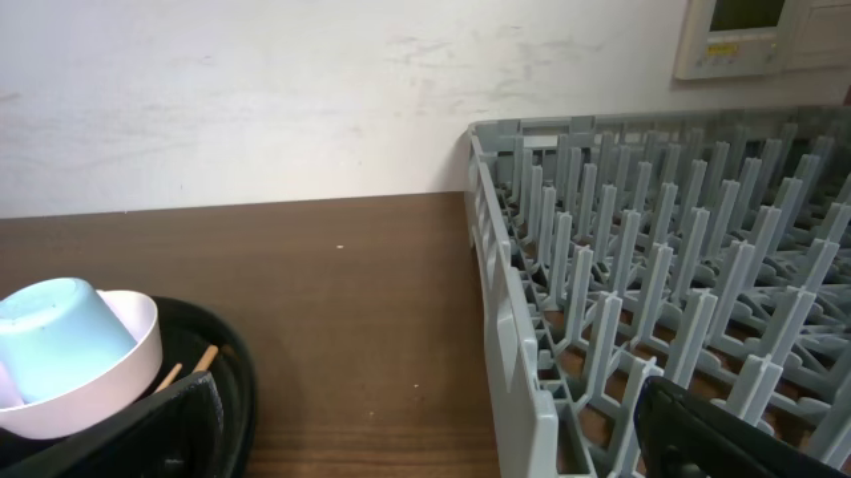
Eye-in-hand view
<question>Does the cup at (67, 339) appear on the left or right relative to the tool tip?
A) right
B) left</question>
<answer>B</answer>
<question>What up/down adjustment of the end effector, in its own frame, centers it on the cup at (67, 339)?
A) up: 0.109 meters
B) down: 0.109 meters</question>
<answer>B</answer>
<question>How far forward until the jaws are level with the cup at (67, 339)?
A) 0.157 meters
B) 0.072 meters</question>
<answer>A</answer>
